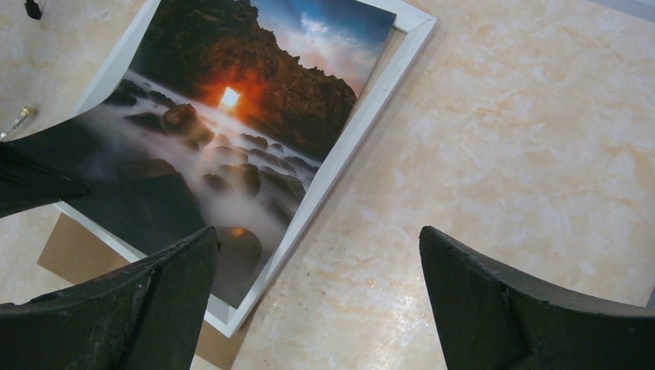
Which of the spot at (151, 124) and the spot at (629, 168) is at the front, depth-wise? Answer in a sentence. Between the spot at (151, 124) and the spot at (629, 168), the lens is nearest to the spot at (629, 168).
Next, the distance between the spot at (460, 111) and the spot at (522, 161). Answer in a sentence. distance from the spot at (460, 111) to the spot at (522, 161) is roughly 3.6 inches
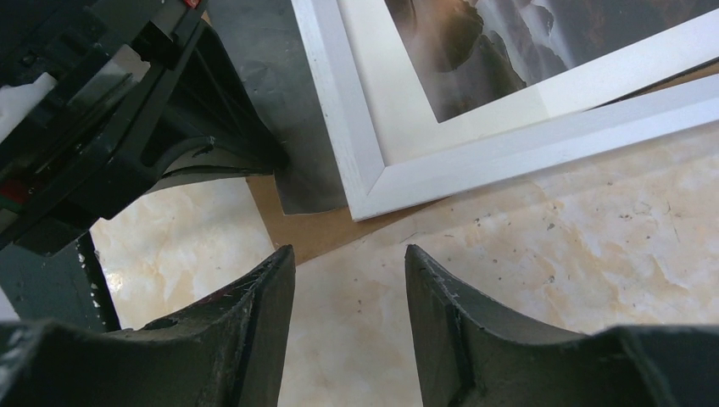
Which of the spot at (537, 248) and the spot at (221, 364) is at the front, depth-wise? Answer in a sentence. Between the spot at (537, 248) and the spot at (221, 364), the lens is nearest to the spot at (221, 364).
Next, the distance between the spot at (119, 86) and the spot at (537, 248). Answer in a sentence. distance from the spot at (119, 86) to the spot at (537, 248) is roughly 8.1 inches
